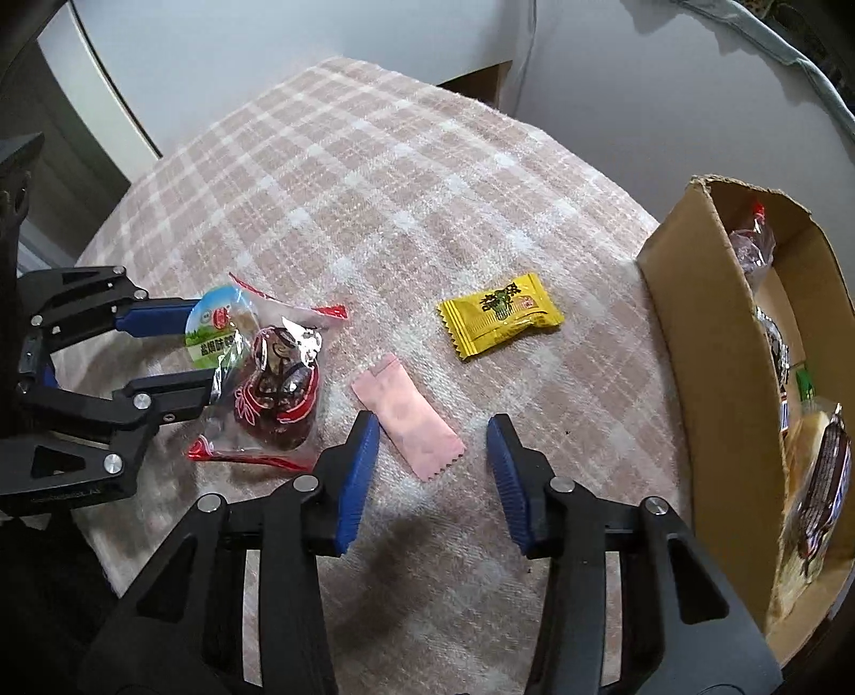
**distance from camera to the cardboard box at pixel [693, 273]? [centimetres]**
Approx. 10.1 centimetres

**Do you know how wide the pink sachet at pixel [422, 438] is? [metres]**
Approx. 0.020 metres

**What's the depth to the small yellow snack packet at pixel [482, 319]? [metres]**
Approx. 0.133 metres

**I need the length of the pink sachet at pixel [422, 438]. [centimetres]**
Approx. 4.9 centimetres

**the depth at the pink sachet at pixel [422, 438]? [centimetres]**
Approx. 12.1 centimetres

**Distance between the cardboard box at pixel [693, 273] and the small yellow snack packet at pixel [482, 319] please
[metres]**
Approx. 0.094 metres

